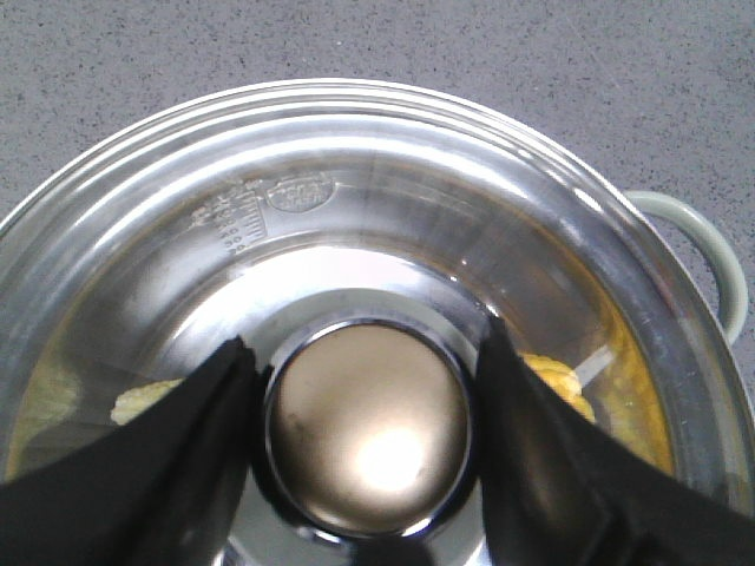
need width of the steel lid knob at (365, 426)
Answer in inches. about 1.5 inches
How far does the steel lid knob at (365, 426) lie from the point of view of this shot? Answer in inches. about 4.1 inches
